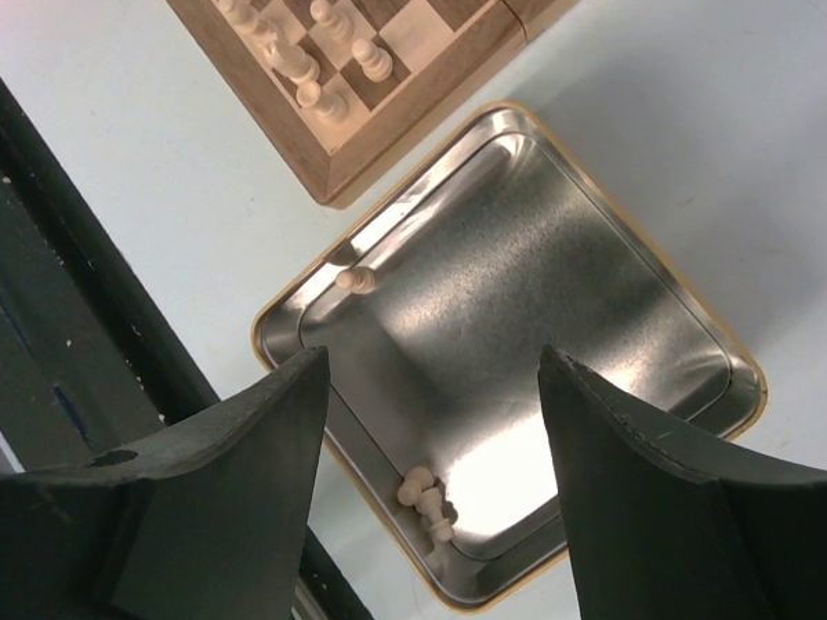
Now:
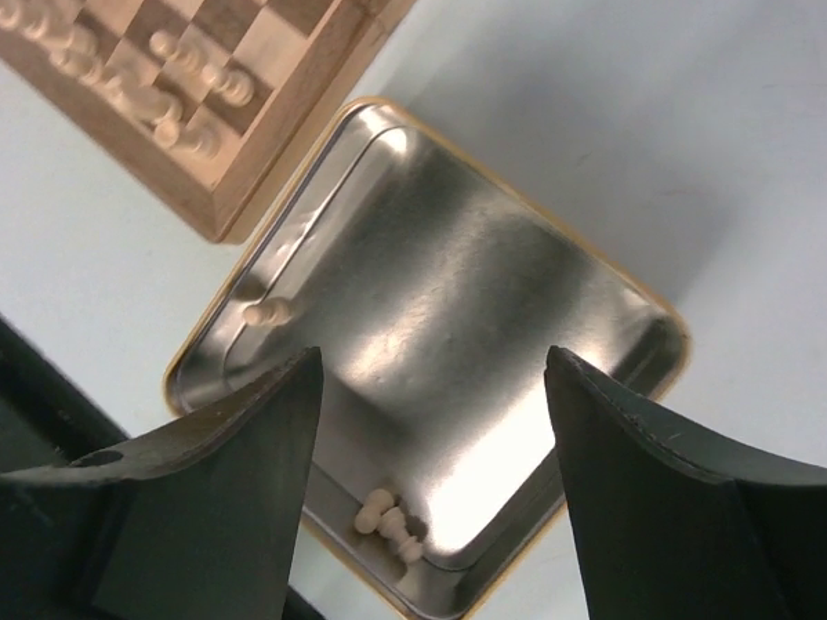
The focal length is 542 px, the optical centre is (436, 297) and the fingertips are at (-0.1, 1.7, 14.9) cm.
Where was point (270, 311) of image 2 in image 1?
[360, 278]
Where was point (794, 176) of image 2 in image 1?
out of view
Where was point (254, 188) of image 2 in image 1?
[371, 161]
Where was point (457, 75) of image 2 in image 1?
[587, 94]
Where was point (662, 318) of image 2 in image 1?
[732, 368]
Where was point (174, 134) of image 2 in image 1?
[315, 96]
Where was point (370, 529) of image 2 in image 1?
[410, 502]
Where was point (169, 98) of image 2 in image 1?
[311, 60]
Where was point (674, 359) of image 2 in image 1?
[739, 411]
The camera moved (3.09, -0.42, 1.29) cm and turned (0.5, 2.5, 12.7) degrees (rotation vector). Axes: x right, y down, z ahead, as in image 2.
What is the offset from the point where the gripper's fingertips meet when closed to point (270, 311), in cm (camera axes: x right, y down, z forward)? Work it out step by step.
Same point in image 1: (360, 278)
Lens distortion: small
With the camera's turn undone = (360, 278) rotated by (-0.5, -2.5, -12.7) degrees = (334, 302)
Shift in x = 334 - 270 = 64 px
Pixels from centre = 334 - 436 = -102 px
Depth = (focal length * move right - pixels from centre * move ahead) / shift = (542 * 3.09 - (-102) * 1.29) / 64 = (1674.78 - (-131.58)) / 64 = 1806.36 / 64 = 28.2 cm
Right of the camera = (x - centre x) * depth / focal length = (270 - 436) * 28.2 / 542 = -8.6 cm
Down from the camera = (y - centre y) * depth / focal length = (311 - 297) * 28.2 / 542 = 0.7 cm
From the fingertips = (right, down, depth) - fingertips = (-8.6, 0.7, 28.2) - (-0.1, 1.7, 14.9) = (-8.5, -1.0, 13.3) cm
Between the fingers? no
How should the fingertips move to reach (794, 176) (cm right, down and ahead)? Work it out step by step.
Same point in image 1: out of view, so can't triangulate
Depth by eye ~ 25.2 cm
Right of the camera ~ 16.9 cm
Down from the camera ~ -5.7 cm
From the fingertips = (right, down, depth) - fingertips = (16.9, -5.7, 25.2) - (-0.1, 1.7, 14.9) = (17.0, -7.4, 10.3) cm
Between the fingers? no
